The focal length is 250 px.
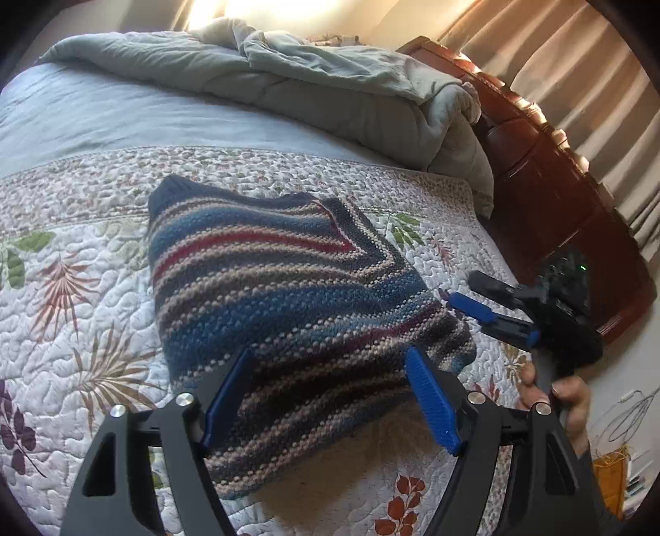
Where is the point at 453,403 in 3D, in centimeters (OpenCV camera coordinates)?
(4.3, 4.3, 7.4)

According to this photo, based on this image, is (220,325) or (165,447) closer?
(165,447)

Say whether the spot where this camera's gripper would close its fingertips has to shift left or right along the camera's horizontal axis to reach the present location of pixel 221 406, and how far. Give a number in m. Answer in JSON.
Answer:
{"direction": "left", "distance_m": 0.037}

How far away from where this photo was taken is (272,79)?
452 mm

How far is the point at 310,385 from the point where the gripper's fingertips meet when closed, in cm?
3.6

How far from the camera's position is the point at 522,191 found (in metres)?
0.702

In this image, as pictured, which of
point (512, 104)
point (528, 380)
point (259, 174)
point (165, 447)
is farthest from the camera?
point (512, 104)

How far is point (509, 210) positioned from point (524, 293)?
2.654ft

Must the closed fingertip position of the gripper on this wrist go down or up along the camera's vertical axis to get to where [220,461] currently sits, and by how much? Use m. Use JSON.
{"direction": "down", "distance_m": 0.066}

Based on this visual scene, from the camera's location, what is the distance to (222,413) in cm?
7.5

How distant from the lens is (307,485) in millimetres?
154

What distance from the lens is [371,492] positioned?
0.556 ft

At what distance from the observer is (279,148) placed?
413 millimetres

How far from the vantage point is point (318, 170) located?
414 mm

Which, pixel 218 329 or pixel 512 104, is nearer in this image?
pixel 218 329

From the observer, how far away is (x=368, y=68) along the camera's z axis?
48.5cm

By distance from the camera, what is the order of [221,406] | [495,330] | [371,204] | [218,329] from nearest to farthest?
[221,406], [218,329], [495,330], [371,204]

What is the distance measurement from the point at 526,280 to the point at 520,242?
142 millimetres

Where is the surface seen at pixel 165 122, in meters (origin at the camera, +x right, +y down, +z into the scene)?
(-0.306, -0.295, 0.326)

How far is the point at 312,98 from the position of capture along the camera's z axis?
49.7 cm

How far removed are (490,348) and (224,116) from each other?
0.691 metres

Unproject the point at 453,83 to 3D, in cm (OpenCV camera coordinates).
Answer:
(42.0, -67.1, 58.2)

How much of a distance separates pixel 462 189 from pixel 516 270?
376 mm

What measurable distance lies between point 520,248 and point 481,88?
2.525 feet

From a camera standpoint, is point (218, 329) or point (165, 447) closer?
point (165, 447)

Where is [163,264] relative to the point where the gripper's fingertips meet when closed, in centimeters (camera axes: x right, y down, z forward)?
(-11.7, -4.6, 2.0)

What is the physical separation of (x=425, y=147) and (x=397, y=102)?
0.478 feet
